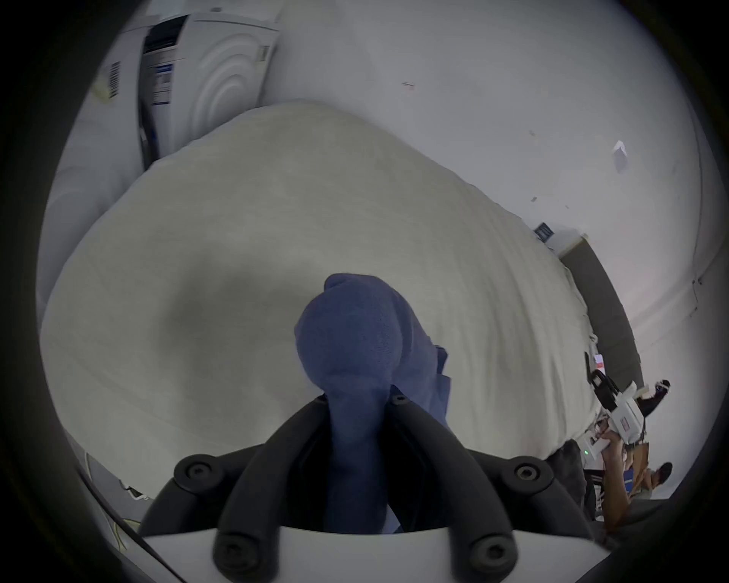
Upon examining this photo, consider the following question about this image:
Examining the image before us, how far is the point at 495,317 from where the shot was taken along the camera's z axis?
0.392 meters

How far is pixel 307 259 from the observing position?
26.6cm

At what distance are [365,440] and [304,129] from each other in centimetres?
66.1

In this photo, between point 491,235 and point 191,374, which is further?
point 491,235

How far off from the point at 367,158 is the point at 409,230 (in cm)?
27.1

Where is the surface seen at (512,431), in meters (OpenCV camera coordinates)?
(0.261, 0.247, 0.271)

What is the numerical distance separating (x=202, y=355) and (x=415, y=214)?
444 mm

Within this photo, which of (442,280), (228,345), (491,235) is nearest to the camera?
(228,345)

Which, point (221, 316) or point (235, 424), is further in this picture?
point (221, 316)

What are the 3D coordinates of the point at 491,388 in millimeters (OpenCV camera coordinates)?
(211, 161, 296)

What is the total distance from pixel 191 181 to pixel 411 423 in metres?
0.404

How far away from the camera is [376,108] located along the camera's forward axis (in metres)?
0.747

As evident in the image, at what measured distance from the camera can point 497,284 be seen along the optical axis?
460mm

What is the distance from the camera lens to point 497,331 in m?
0.371

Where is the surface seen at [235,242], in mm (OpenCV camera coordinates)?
(-159, -61, 230)

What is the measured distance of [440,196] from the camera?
573 mm

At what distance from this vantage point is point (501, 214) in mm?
882

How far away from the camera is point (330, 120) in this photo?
0.591 meters

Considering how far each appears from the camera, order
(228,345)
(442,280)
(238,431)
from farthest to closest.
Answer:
(442,280)
(228,345)
(238,431)

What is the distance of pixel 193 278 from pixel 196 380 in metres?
0.109

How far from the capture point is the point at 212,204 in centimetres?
23.8

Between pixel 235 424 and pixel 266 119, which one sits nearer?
pixel 235 424

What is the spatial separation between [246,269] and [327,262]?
4.07 inches
